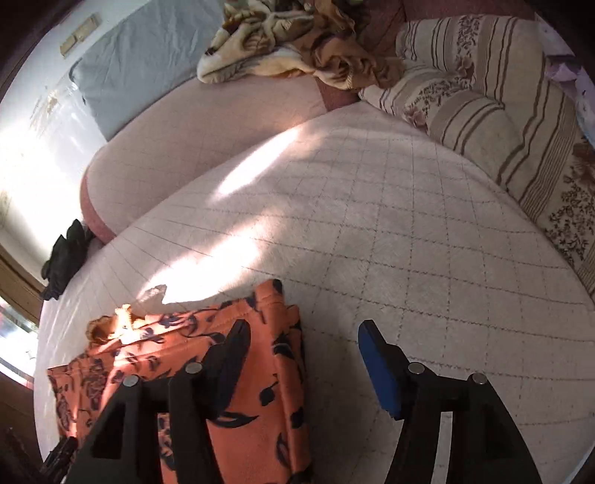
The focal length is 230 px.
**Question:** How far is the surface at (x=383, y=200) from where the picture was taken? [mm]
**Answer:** 220 millimetres, roughly.

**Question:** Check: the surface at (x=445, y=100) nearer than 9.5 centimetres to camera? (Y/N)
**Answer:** N

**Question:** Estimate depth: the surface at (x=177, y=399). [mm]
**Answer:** About 56 millimetres.

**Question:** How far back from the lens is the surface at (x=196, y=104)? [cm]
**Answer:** 37.4 centimetres, roughly.

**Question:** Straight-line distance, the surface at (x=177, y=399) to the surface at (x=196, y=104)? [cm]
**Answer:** My estimate is 53.5 centimetres.

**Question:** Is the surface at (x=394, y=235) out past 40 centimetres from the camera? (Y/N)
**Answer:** N

